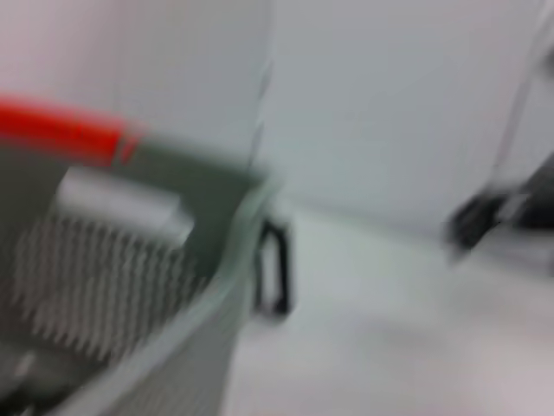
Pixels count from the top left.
The offset in depth of the surface at (500, 328) relative to the surface at (196, 276) is 233 mm.
Looking through the camera, the surface at (155, 95) is about 597 mm away.
Relative to the camera, the surface at (436, 249) sits at a depth of 784 mm.
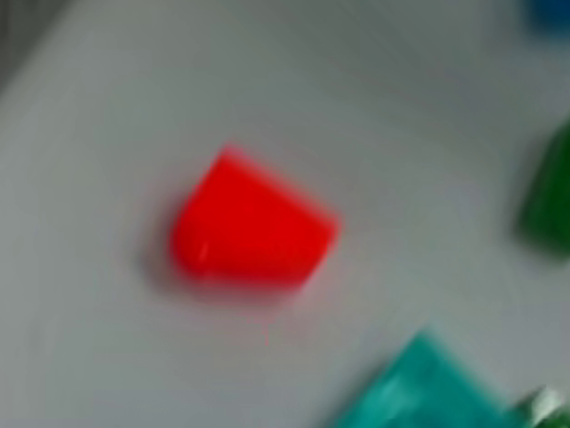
Looking through the camera, the surface at (455, 211) is about 276 mm away.
Relative to the camera, the surface at (375, 46) sits at a depth of 288 mm.
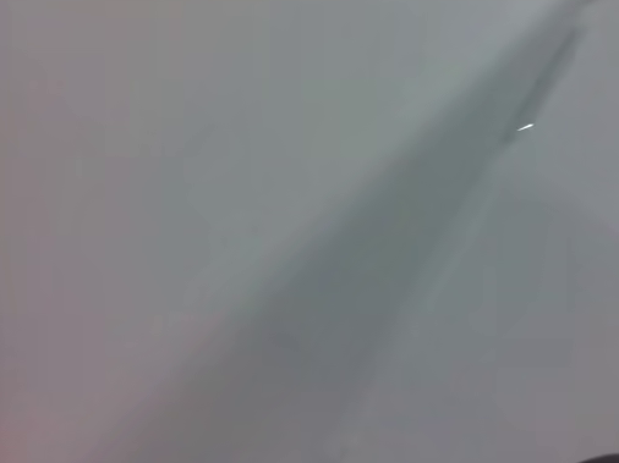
Looking through the camera, the surface at (94, 347) is about 472 mm away.
Relative to the camera, the surface at (305, 161) sits at a depth of 574 mm.
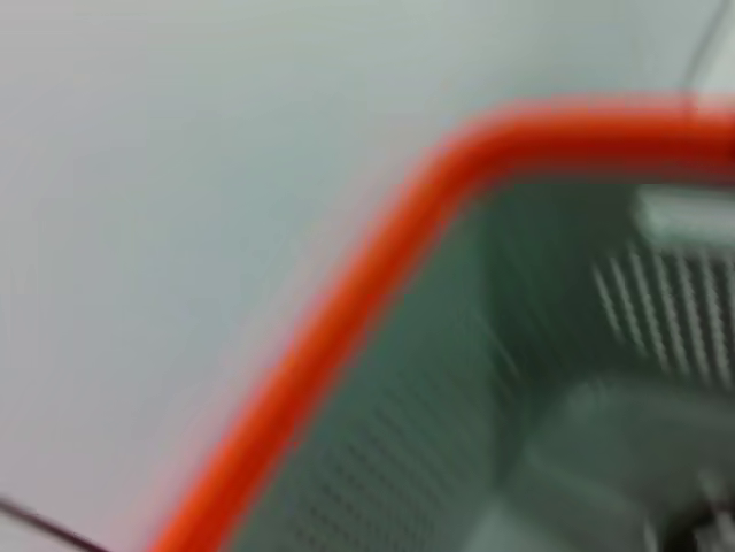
Looking through the camera, the surface at (54, 436) is about 234 mm away.
Relative to the camera, the surface at (694, 488) sits at a depth of 359 mm.
